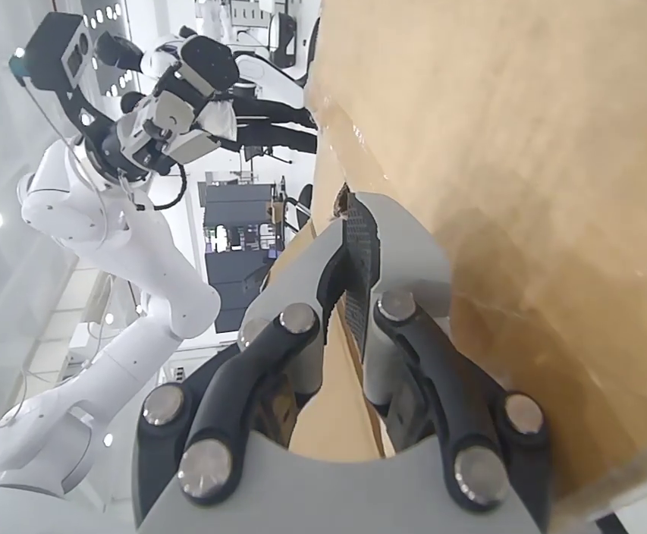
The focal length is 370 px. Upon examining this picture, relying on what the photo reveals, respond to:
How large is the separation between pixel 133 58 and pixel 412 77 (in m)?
2.244

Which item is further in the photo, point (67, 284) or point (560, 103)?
point (67, 284)

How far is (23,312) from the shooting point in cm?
496.1

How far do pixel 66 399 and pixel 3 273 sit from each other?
5.402 metres

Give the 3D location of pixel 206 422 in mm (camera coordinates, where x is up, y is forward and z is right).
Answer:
(-27, 68, -21)

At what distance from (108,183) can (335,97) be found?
264 millimetres

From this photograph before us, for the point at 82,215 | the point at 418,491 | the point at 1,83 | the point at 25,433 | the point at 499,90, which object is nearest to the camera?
the point at 418,491

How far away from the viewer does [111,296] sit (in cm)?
593.6

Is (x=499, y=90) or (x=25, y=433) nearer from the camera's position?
(x=499, y=90)

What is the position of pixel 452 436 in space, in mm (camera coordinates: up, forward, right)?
(-30, 64, 22)

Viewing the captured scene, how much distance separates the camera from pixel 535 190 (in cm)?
8.4

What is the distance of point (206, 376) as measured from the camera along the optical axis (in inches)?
3.23

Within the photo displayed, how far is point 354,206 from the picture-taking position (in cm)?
11.7

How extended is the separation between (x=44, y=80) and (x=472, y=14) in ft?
1.029

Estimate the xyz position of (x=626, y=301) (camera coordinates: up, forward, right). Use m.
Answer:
(-0.007, 0.066, 0.059)

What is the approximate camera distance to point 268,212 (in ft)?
16.754

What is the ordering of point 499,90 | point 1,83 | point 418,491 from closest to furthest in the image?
1. point 418,491
2. point 499,90
3. point 1,83

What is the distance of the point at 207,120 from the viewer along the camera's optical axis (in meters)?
0.359

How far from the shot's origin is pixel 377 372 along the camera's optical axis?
9.4cm

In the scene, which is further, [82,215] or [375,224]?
[82,215]

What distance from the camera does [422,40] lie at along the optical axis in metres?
0.122

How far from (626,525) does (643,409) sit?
0.259m

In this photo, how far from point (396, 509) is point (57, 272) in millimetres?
6905
